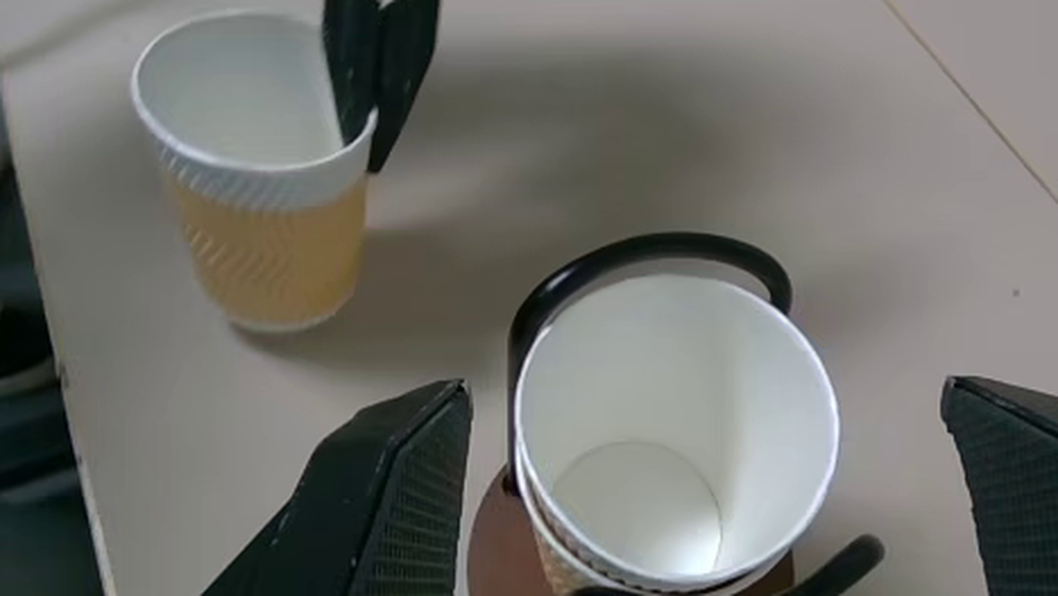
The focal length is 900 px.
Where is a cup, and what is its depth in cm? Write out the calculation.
Pixel: (229, 87)
Edge pixels: (219, 15), (329, 315)
Apparent size = √((329 - 219)² + (315 - 15)²) = 320 px
True size ≈ 10.1 cm
Distance from the camera = focal length × true size / apparent size = 900 × 10.1 / 320 = 28.4 cm
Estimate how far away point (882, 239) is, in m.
0.38
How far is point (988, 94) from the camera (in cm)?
43.3
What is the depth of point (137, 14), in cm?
39.6
